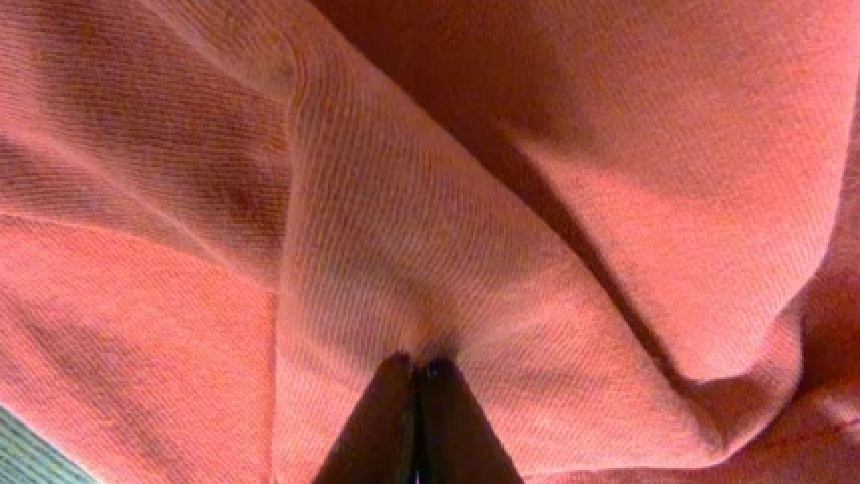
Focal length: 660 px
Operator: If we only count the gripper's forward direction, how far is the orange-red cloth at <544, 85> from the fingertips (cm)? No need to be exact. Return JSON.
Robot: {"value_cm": 1}
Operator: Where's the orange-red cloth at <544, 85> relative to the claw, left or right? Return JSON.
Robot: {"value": "right"}
